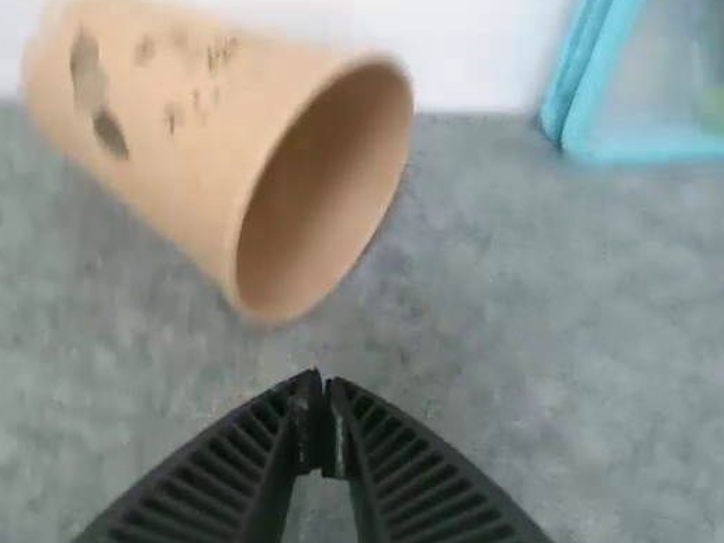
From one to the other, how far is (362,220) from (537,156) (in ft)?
0.27

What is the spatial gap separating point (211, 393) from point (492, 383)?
0.248 ft

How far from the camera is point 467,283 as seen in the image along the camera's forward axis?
0.20 meters

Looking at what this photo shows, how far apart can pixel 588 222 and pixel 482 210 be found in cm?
4.0

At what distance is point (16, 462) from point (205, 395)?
0.04m

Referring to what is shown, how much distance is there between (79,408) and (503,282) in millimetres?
124

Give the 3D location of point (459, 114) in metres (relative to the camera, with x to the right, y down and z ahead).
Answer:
(0.038, -0.061, 0.247)

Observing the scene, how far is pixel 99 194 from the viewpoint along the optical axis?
18.6 centimetres

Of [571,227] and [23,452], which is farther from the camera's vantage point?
[571,227]

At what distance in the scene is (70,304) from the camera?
163 mm

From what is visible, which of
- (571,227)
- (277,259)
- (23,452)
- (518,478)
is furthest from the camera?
(571,227)

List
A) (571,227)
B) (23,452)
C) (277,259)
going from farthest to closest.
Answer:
(571,227)
(277,259)
(23,452)

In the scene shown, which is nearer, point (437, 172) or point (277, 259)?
point (277, 259)

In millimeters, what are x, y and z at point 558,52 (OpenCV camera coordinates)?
(80, -89, 256)

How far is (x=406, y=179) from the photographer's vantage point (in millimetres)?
217

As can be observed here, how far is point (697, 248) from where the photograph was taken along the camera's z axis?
22.8cm

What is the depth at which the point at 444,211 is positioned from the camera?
0.21m

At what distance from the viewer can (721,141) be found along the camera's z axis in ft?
0.90

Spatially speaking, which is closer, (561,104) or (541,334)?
(541,334)

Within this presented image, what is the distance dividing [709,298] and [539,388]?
3.18 inches

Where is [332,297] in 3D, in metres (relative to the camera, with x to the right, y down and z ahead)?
(-0.008, 0.007, 0.181)

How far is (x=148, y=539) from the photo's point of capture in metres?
0.08

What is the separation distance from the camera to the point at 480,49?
251mm
